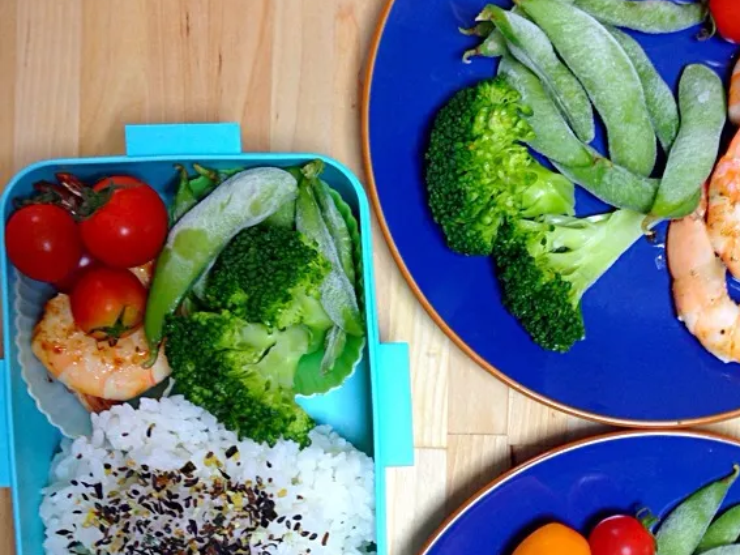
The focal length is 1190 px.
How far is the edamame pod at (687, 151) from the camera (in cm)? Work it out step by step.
Endpoints: (706, 66), (672, 219)
Actual size ≈ 5.6 cm
Size in the image = √((706 - 672)² + (219 - 66)²) = 157 px
Depth = focal length · actual size / size in the image = 1190 · 5.6 / 157 = 42.4 cm
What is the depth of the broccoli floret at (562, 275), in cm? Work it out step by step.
Endpoints: (498, 234), (645, 234)
Actual size ≈ 5.1 cm
Size in the image = 645 - 498 = 147 px
Depth = focal length · actual size / size in the image = 1190 · 5.1 / 147 = 41.3 cm
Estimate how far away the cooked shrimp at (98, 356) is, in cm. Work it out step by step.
Endpoints: (48, 300), (154, 388)
Actual size ≈ 4.5 cm
Size in the image = √((154 - 48)² + (388 - 300)²) = 138 px
Depth = focal length · actual size / size in the image = 1190 · 4.5 / 138 = 38.8 cm
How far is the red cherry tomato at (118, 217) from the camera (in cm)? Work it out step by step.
Endpoints: (124, 176), (124, 268)
Actual size ≈ 2.9 cm
Size in the image = 268 - 176 = 92 px
Depth = focal length · actual size / size in the image = 1190 · 2.9 / 92 = 37.5 cm
